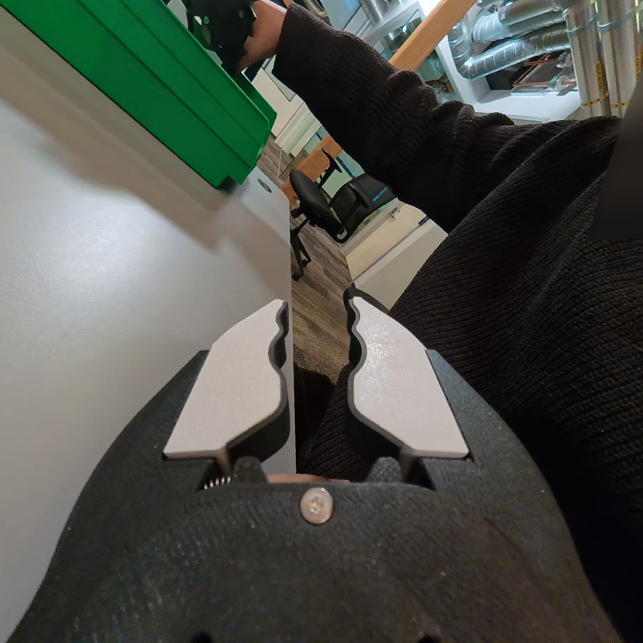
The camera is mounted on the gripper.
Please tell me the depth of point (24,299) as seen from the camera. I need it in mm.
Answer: ~117 mm.
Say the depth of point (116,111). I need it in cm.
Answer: ~27.1 cm.
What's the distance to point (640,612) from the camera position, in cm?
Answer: ~14.3 cm.
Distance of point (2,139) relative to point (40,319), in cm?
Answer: ~12.8 cm.
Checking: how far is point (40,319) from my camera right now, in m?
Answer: ~0.117 m.
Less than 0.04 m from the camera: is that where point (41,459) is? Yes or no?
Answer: No.
